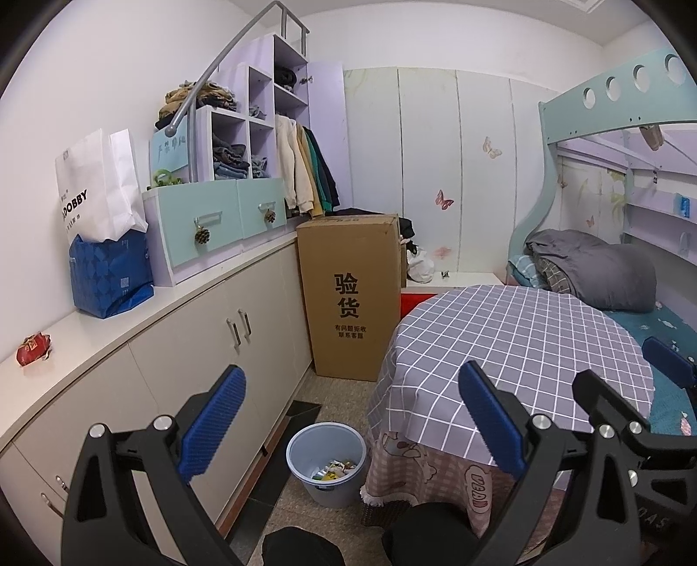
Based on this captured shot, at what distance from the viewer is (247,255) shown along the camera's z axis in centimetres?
95.3

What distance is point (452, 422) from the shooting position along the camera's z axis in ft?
0.941

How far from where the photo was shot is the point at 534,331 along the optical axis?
448 mm

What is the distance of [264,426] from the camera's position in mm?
946

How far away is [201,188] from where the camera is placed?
0.726 m

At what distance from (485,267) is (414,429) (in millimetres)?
1709

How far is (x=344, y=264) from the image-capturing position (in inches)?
46.56

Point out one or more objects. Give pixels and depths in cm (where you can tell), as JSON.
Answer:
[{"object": "white paper bag", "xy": [94, 187]}, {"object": "red crumpled wrapper", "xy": [34, 348]}, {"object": "white counter", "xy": [131, 318], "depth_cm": 46.7}, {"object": "tall cardboard box", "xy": [353, 296], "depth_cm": 123.3}, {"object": "grey duvet", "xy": [597, 270]}, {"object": "blue bag", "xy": [111, 279]}]

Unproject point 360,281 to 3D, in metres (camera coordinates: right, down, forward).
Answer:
(0.042, -0.038, 1.199)

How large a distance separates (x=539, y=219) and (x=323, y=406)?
183.0cm

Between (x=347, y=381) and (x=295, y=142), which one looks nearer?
(x=295, y=142)

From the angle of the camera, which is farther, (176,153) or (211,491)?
(176,153)

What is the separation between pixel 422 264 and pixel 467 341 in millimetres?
1194

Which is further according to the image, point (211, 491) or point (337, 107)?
point (337, 107)

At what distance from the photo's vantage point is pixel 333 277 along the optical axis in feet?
3.989

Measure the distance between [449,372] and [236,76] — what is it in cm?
135.6

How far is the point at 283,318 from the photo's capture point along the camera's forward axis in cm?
114.2

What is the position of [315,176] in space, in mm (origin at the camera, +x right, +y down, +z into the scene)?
(-187, -595, 1317)
